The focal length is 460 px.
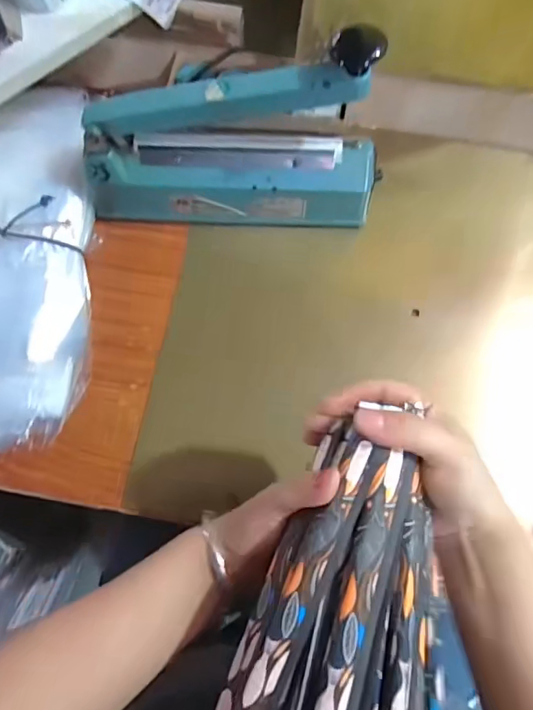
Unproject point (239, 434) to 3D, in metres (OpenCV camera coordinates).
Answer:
(-0.038, 0.113, 0.657)

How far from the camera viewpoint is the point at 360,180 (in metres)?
0.48

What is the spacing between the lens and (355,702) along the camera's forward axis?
0.782 feet

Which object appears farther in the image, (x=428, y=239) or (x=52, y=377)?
(x=428, y=239)

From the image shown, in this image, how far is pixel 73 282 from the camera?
0.49 meters

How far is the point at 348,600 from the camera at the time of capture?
24.8 cm

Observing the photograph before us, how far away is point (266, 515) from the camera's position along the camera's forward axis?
293mm

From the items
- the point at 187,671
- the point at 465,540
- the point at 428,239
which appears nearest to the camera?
the point at 465,540

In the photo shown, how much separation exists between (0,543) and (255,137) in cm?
57.6

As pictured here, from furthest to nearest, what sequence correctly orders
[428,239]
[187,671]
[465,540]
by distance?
[428,239] > [187,671] > [465,540]

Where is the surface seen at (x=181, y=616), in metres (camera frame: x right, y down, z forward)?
(-0.056, 0.171, 0.305)

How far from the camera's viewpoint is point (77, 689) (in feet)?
0.91

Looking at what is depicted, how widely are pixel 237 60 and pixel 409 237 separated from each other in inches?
11.93

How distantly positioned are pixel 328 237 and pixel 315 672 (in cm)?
52.6

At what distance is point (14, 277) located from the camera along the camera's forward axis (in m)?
0.47

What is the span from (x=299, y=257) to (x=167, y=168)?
235mm

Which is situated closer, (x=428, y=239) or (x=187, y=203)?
(x=187, y=203)

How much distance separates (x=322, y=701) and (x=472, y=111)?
23.88 inches

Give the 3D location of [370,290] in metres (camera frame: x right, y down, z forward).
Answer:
(0.147, -0.092, 0.657)

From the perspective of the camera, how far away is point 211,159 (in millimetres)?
477

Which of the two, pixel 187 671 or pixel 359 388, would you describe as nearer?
pixel 359 388

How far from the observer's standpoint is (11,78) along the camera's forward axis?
0.45 metres

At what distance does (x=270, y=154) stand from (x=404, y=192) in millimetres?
235
